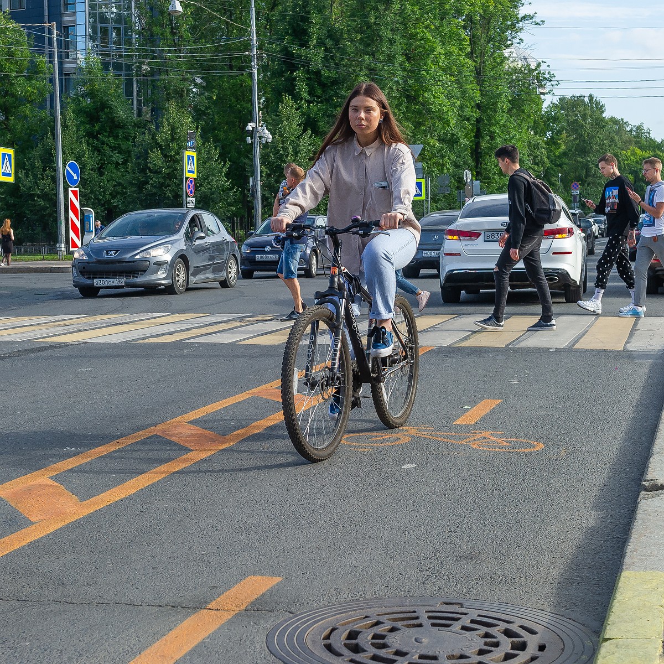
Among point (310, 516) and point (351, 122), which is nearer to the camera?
point (310, 516)

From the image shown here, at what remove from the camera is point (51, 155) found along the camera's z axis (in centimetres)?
5775

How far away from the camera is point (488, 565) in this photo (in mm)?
3875

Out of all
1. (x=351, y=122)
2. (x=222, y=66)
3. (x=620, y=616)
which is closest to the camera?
(x=620, y=616)

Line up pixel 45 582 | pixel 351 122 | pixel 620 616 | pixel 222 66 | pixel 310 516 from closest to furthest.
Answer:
pixel 620 616
pixel 45 582
pixel 310 516
pixel 351 122
pixel 222 66

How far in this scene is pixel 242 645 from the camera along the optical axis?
3.13 metres

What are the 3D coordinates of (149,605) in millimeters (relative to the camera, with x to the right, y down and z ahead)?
(-591, 883, 3477)

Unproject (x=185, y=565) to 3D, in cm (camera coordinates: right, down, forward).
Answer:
(-53, 84, 389)

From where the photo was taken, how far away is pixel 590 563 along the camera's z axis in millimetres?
3887

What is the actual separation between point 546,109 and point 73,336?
227ft

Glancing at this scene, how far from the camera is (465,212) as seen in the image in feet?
53.2

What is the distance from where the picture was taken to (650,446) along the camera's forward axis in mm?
5898

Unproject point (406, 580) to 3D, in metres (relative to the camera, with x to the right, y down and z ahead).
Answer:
(0.26, 0.86, 3.72)

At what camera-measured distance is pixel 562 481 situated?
5.13 metres

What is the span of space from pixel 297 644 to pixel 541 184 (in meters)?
9.79

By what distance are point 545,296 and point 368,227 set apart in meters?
6.84

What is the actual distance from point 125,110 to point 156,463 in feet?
193

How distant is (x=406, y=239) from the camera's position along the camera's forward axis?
590cm

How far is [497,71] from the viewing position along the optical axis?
63438mm

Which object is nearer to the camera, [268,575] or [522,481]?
[268,575]

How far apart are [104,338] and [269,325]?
212 cm

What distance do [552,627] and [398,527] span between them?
3.88ft

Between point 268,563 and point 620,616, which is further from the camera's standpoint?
point 268,563
